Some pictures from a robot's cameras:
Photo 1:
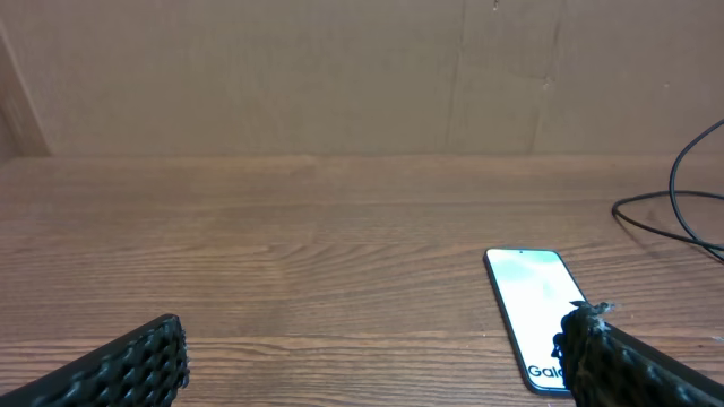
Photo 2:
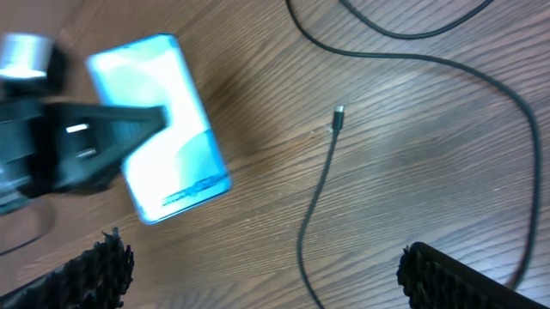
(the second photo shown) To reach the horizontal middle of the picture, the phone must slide right.
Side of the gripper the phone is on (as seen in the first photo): right
